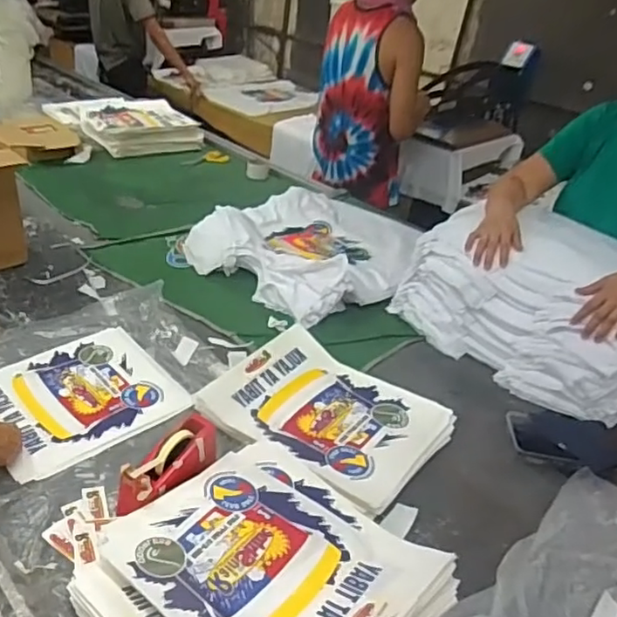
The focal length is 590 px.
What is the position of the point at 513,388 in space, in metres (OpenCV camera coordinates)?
(0.448, 0.195, 1.417)

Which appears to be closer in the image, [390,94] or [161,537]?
[161,537]

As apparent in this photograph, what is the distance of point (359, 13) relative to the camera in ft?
8.392

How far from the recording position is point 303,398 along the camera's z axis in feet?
3.917

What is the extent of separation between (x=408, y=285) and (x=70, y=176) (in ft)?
4.279

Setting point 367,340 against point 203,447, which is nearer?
point 203,447

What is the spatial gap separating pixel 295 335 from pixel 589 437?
630 millimetres

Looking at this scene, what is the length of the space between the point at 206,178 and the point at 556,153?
1.172 metres

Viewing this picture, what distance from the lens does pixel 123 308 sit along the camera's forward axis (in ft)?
4.562

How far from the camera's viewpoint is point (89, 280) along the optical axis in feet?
4.976

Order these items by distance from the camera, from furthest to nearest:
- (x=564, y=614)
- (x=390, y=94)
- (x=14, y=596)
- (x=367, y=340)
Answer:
(x=390, y=94)
(x=367, y=340)
(x=564, y=614)
(x=14, y=596)

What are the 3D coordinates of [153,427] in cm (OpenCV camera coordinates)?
(-30.0, 22.9, 108.5)

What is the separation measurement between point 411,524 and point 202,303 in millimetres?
847

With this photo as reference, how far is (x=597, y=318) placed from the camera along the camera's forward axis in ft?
4.330

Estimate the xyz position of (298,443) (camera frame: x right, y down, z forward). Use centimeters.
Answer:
(-2.2, 25.0, 106.6)

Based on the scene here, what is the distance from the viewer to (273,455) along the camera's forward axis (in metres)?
0.992

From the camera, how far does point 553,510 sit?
105.2cm

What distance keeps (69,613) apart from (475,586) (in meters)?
0.607

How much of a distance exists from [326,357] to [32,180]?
4.339 ft

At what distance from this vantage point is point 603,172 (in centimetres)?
181.9

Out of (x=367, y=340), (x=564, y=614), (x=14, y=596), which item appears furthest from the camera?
(x=367, y=340)

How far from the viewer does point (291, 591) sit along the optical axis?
2.525 feet
